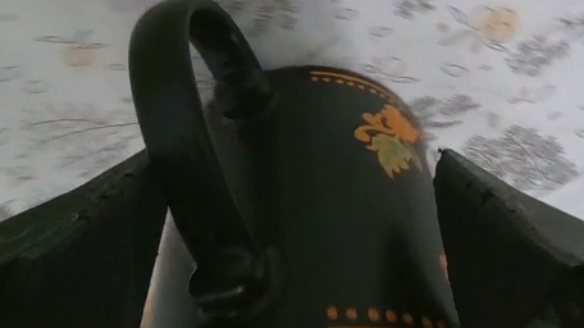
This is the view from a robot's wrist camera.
- From the wrist camera view, how far is the dark mug at (302, 299) from the fingertips?
- 0.039 m
